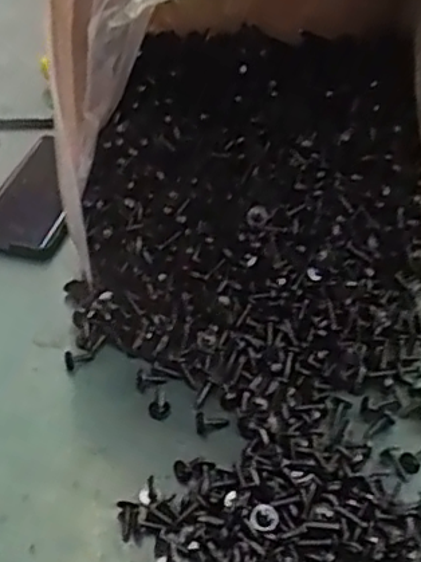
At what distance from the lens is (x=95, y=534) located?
1.361 ft

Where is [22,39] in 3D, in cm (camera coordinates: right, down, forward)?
(-21.4, -27.3, 87.2)

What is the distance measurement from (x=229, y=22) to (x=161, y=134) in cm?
10.6

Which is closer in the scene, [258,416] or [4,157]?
[258,416]

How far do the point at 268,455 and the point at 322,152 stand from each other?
221 millimetres

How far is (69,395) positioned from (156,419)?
6.1cm

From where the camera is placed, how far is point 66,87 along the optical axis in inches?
19.25

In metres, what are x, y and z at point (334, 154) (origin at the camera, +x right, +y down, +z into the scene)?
(0.086, -0.088, 0.556)

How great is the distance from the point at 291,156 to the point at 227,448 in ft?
0.705

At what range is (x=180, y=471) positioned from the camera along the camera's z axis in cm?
44.6

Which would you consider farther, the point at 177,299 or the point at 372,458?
the point at 177,299

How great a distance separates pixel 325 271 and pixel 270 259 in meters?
0.039

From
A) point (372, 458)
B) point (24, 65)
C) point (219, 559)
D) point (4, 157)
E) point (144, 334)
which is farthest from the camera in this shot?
point (24, 65)

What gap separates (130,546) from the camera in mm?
410

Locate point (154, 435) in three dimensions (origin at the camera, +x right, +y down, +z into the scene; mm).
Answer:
(-35, 96, 477)

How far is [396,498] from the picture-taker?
1.420 ft

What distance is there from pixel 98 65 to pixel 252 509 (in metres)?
0.273

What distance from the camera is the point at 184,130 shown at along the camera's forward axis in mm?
579

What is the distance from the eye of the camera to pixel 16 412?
1.588 ft

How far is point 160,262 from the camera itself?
1.808 feet

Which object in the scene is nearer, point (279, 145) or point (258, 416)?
point (258, 416)

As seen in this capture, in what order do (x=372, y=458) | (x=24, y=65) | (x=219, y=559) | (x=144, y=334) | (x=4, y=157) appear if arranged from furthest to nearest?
(x=24, y=65) > (x=4, y=157) > (x=144, y=334) > (x=372, y=458) > (x=219, y=559)

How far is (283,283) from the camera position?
0.542 metres
